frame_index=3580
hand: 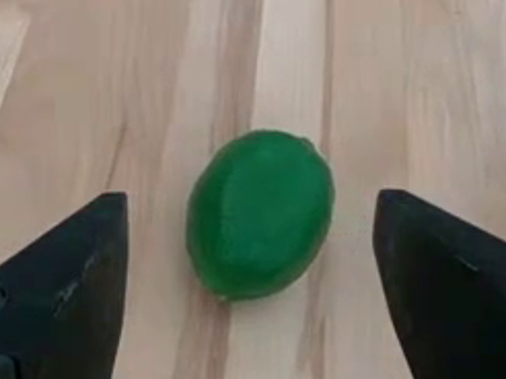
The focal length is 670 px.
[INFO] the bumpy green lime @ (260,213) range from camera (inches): 11.9
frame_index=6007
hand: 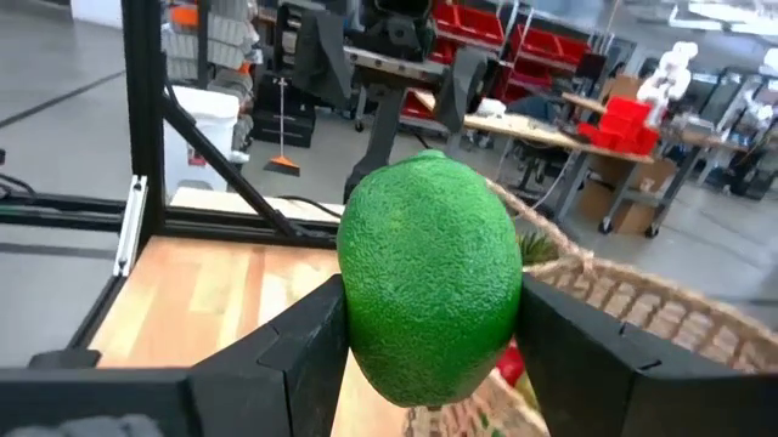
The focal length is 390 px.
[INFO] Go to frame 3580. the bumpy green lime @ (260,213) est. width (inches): 2.7
